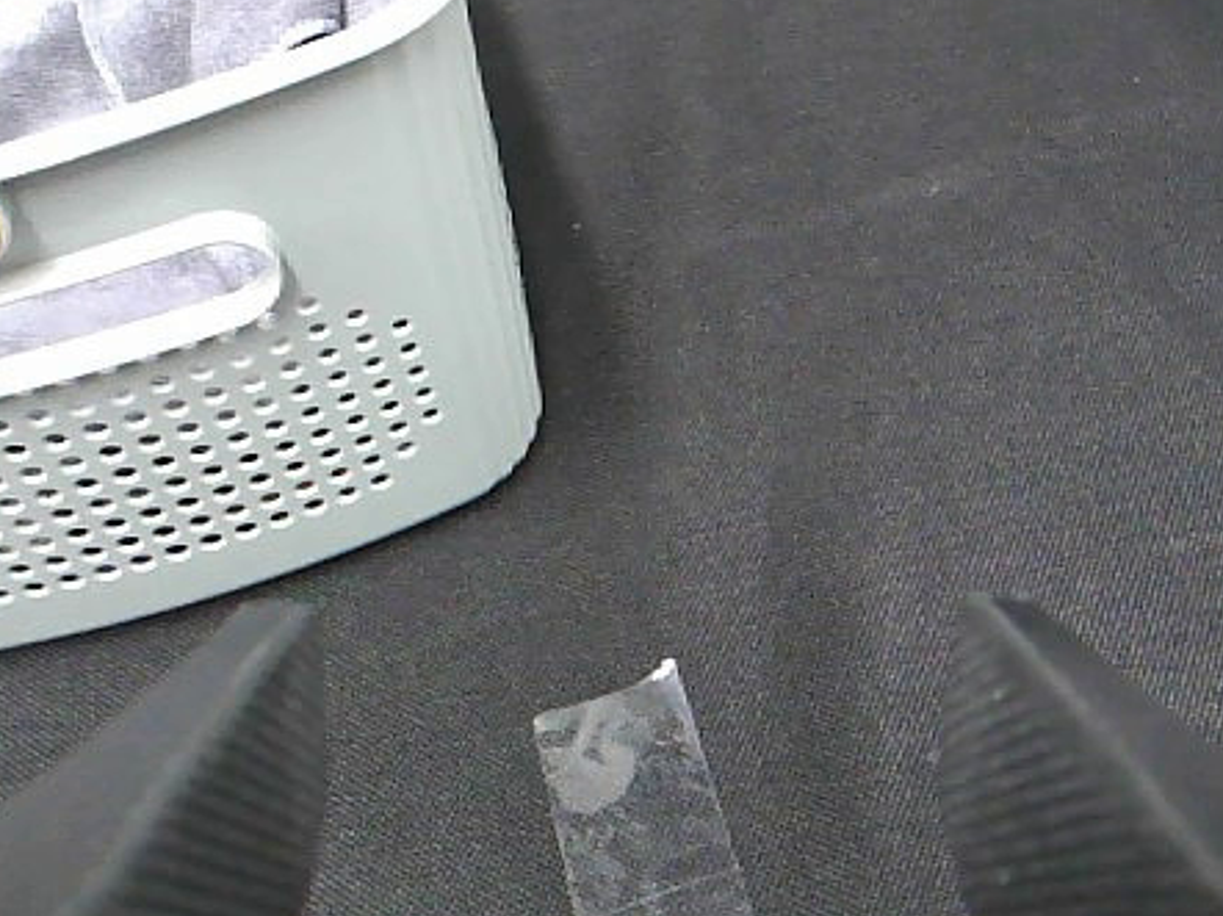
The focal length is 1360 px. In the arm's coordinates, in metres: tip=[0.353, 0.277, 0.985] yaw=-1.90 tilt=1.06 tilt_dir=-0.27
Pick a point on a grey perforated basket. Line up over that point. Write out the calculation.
Grey perforated basket: at (222, 455)
Spot straight below the gripper: below the picture
Error right in the picture ≈ -0.128 m
Error up in the picture ≈ 0.165 m
Picture right, in the arm's axes = (cos(yaw), sin(yaw)) = (cos(-1.90), sin(-1.90)) = (-0.323, -0.946)
Picture up, in the arm's axes = (-sin(yaw), cos(yaw)) = (0.946, -0.323)
Move = error right * picture right + error up * picture up = -0.128 * (-0.323, -0.946) + 0.165 * (0.946, -0.323) = (0.197, 0.068) m
Goal = tip + move = (0.353, 0.277) + (0.197, 0.068) = (0.550, 0.345) m
Length of the move = sqrt(0.197^2 + 0.068^2) = 0.208 m
Lined up to begin with (within 0.02 m)? 0.208 >= 0.02, so no
